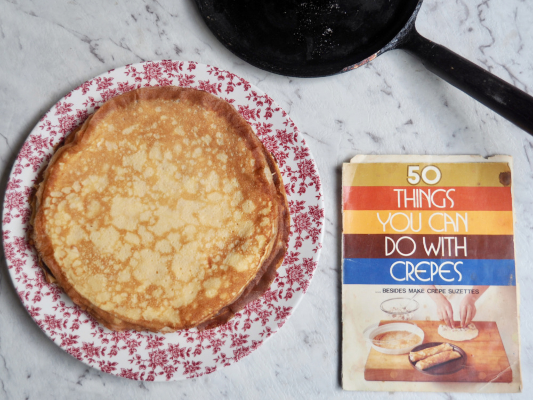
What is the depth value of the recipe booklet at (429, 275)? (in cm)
46.2 cm.
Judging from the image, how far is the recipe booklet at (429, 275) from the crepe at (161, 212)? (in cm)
24.0 cm.
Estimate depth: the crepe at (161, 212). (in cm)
42.8 cm.
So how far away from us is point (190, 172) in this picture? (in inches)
17.0 in.
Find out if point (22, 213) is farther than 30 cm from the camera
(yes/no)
Yes.
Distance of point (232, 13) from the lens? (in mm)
454 mm.
